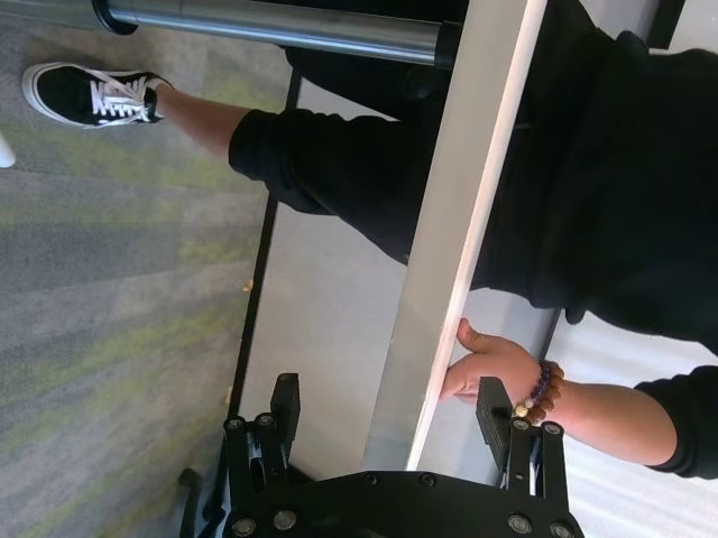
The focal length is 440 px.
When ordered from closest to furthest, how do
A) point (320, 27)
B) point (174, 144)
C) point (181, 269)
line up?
point (320, 27)
point (174, 144)
point (181, 269)

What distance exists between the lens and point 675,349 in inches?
45.92

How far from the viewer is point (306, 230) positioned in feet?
4.936

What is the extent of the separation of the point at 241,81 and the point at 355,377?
3.226 ft

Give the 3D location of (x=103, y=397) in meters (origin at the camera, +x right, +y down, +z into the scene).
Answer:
(-0.632, 0.312, 1.086)

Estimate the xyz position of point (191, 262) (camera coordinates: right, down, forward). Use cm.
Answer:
(-47.5, -2.5, 125.2)

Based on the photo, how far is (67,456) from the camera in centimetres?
103.1

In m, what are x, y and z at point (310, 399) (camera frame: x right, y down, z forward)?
(-0.174, 0.457, 1.578)

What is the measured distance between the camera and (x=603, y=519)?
128.1 centimetres

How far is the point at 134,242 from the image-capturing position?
103.9 centimetres

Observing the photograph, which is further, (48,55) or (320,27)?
(48,55)

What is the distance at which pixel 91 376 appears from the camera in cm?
103.0

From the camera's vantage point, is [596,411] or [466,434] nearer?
[596,411]

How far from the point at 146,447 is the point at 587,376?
4.258 ft

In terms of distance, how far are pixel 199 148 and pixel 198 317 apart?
0.509 m

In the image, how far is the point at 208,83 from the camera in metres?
1.114

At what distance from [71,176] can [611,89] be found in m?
0.911

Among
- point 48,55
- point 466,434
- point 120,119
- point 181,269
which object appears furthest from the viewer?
point 466,434

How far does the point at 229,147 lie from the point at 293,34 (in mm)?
453

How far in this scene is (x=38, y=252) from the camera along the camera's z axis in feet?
2.726

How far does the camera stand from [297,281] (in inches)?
60.59

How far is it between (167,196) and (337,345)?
72.7 centimetres

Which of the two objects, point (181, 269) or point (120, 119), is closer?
point (120, 119)
